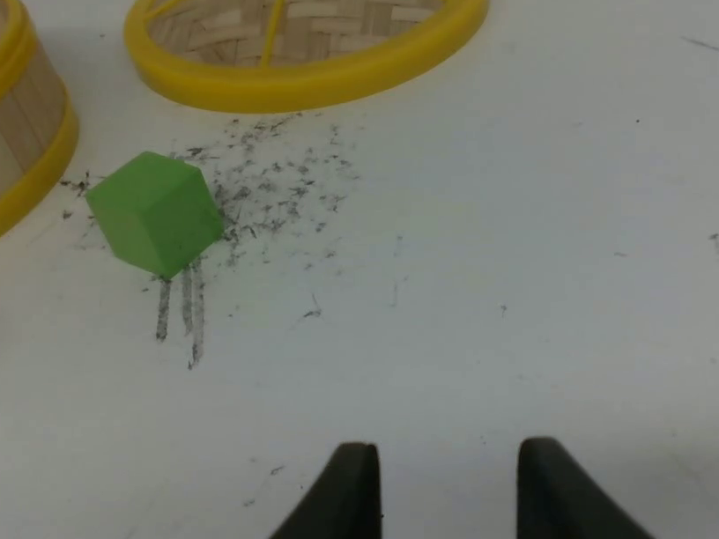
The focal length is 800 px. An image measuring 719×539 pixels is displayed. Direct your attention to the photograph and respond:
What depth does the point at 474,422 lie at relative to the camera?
0.770 ft

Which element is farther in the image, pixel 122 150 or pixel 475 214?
pixel 122 150

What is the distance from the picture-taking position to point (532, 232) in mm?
291

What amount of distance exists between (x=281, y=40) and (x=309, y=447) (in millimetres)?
239

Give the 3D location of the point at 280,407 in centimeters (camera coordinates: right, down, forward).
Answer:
(-2.5, 4.4, 25.2)

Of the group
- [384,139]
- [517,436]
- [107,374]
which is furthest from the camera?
[384,139]

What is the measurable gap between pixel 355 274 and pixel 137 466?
99 mm

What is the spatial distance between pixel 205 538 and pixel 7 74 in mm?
216

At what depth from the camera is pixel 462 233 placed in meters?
0.297

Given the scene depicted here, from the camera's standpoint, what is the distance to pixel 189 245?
1.016ft

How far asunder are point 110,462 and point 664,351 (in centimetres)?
17.3

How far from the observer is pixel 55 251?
0.331 metres

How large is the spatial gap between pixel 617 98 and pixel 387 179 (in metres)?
0.108

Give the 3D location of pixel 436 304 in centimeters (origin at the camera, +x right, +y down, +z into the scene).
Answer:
(2.6, 1.2, 27.3)

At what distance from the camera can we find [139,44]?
0.416 meters

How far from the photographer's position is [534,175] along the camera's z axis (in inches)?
12.41

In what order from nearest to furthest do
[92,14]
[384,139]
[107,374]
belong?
[107,374], [384,139], [92,14]

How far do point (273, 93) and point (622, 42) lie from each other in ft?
0.545

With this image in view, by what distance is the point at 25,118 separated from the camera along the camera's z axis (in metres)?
0.348

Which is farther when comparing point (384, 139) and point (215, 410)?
point (384, 139)

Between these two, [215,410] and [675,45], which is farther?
[675,45]

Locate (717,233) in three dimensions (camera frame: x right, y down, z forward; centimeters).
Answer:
(12.5, -1.2, 27.4)

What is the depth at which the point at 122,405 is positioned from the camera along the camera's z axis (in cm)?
26.4
